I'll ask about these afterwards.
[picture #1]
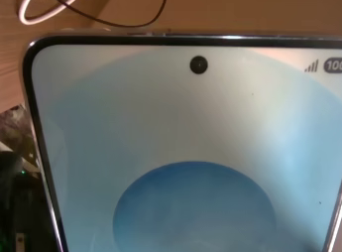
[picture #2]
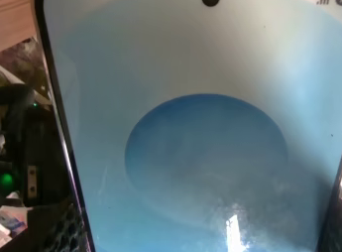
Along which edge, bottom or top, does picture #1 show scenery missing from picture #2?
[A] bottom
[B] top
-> B
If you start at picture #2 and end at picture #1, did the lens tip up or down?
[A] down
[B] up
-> B
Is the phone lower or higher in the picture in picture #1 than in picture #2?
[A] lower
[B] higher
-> A
